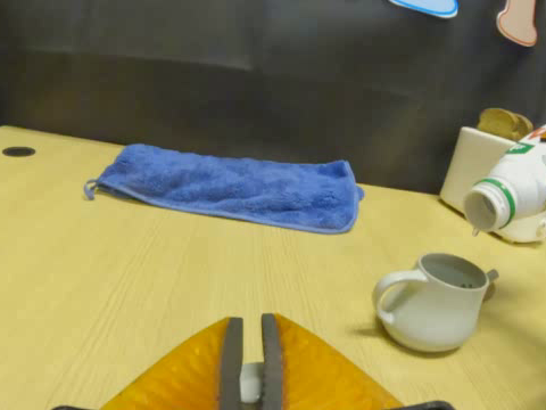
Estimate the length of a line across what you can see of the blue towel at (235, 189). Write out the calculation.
Real span ≈ 37.3 cm
Edges: (98, 178), (360, 199)
Apparent span = √((360 − 98)² + (199 − 178)²) = 263 px
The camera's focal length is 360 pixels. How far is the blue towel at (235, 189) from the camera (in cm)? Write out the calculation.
Distance = focal length × real span ÷ apparent span = 360 × 37.3 ÷ 263 = 51.1 cm
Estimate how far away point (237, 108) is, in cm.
65.8
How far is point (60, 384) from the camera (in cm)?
15.3
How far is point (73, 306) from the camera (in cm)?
22.9
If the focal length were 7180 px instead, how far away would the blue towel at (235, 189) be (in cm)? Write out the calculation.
Distance = focal length × real span ÷ apparent span = 7180 × 37.3 ÷ 263 = 1018.3 cm
